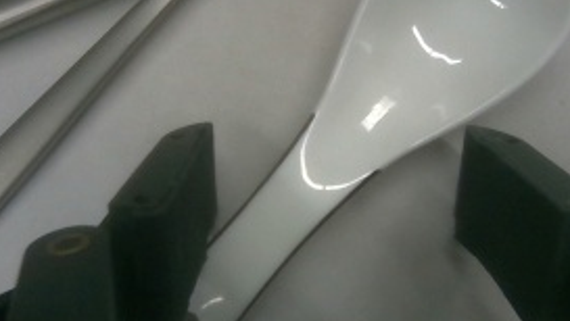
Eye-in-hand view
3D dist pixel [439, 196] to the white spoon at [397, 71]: 0.031 metres
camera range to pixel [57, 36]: 0.114 metres
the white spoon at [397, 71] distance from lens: 0.100 metres
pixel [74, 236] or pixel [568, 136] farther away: pixel [568, 136]
